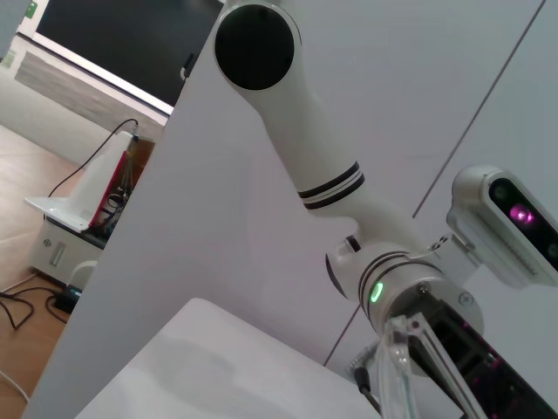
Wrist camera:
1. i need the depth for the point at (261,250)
Approximately 71.6 cm
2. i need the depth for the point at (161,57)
Approximately 361.4 cm
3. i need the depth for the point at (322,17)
Approximately 65.7 cm
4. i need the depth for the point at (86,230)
Approximately 169.1 cm
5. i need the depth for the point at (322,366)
Approximately 72.1 cm
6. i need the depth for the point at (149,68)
Approximately 363.2 cm
